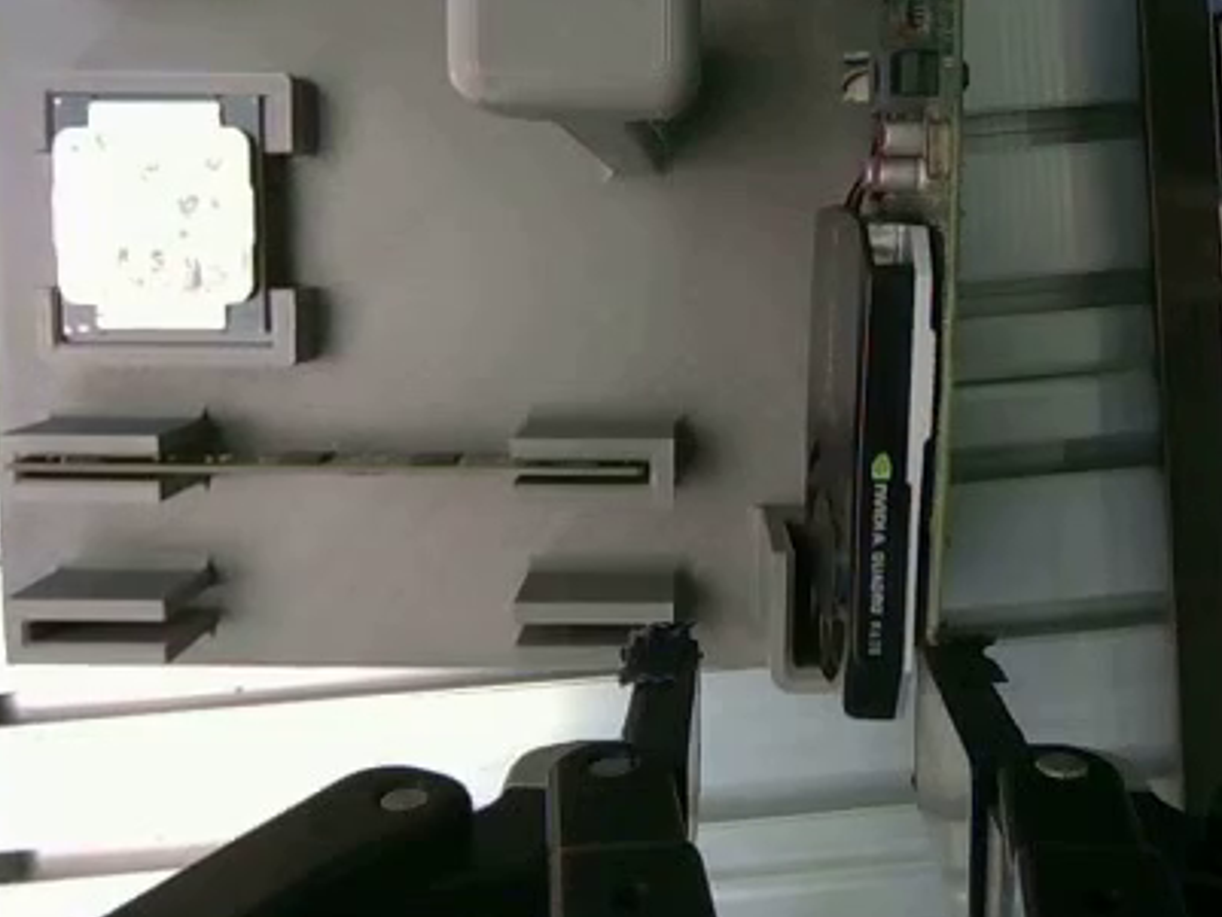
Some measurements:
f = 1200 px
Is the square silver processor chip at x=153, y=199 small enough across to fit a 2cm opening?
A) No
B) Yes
A)
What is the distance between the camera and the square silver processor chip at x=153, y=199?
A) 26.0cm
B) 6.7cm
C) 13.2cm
A)
